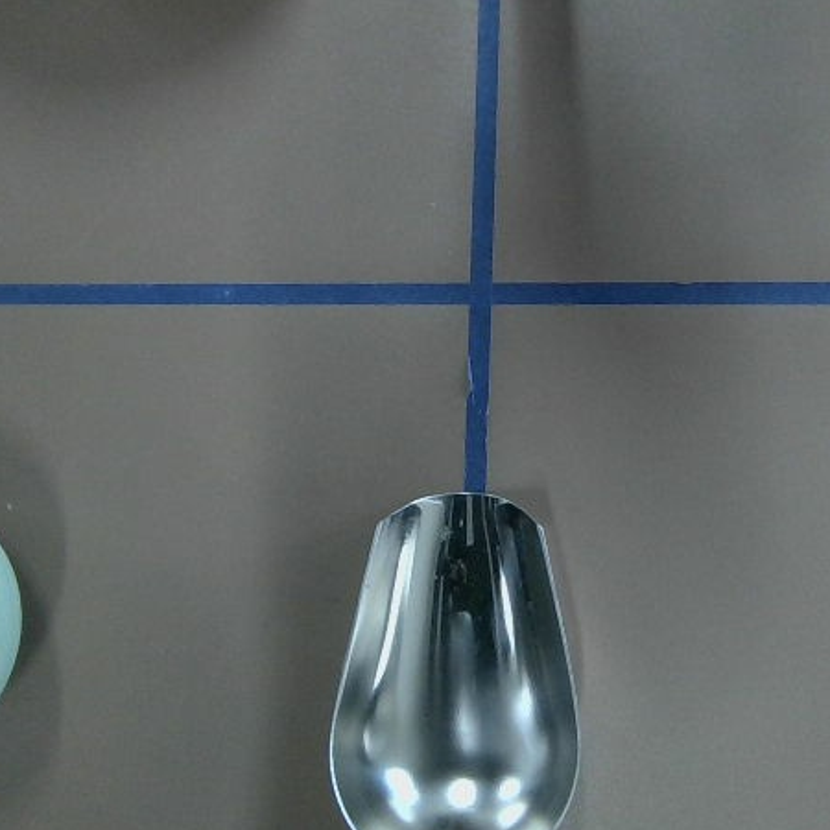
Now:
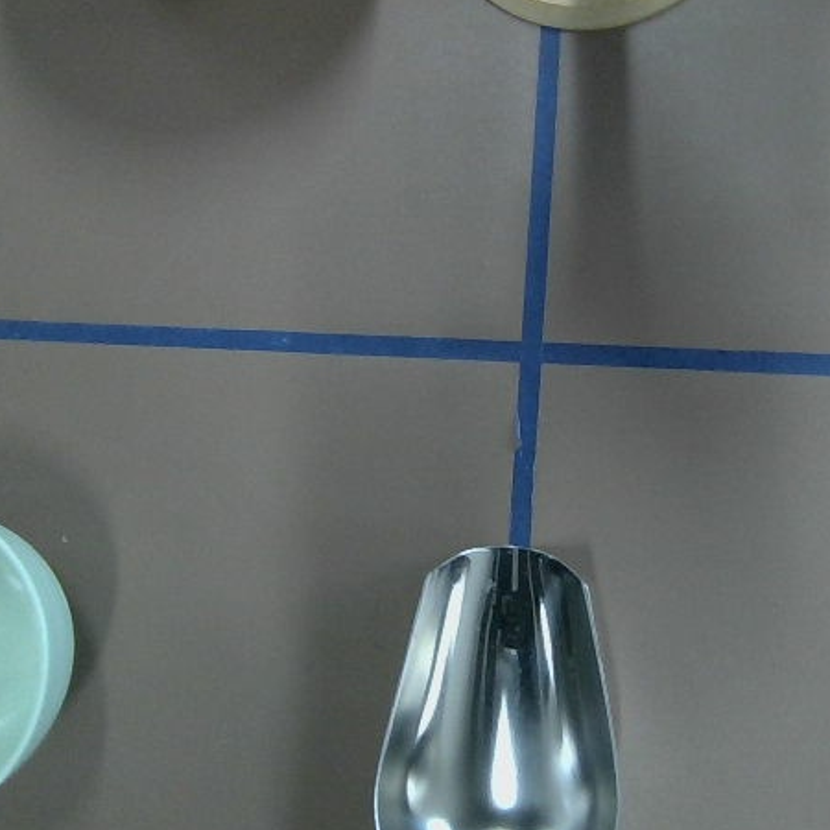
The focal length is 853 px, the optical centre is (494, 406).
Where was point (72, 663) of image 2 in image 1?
[20, 632]
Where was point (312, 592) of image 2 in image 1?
[265, 550]
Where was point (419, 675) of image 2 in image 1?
[373, 627]
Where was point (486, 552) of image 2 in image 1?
[439, 499]
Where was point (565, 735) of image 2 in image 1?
[524, 679]
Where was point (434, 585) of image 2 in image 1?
[385, 534]
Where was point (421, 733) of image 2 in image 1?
[377, 684]
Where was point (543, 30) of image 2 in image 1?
out of view
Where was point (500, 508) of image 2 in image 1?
[454, 455]
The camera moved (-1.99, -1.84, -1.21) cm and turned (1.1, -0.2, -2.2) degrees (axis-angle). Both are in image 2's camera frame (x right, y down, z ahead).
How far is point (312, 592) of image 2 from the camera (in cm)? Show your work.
In image 1: (265, 550)
Lens distortion: small
Without the rotation = (265, 550) rotated by (-1.1, 0.2, 2.2) degrees = (262, 558)
Disparity in x = 262 - 312 = -50 px
Pixels from centre = 262 - 494 = -232 px
Depth = (focal length * move right - pixels from centre * move ahead) / disparity = (853 * (-1.99) - (-232) * (-1.21)) / (-50) = (-1697.47 - 280.72) / (-50) = -1978.19 / (-50) = 39.6 cm
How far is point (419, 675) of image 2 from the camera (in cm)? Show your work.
In image 1: (373, 627)
Lens distortion: small
Without the rotation = (373, 627) rotated by (-1.1, 0.2, 2.2) degrees = (367, 640)
Disparity in x = 367 - 419 = -52 px
Pixels from centre = 367 - 494 = -127 px
Depth = (focal length * move right - pixels from centre * move ahead) / disparity = (853 * (-1.99) - (-127) * (-1.21)) / (-52) = (-1697.47 - 153.67) / (-52) = -1851.14 / (-52) = 35.6 cm
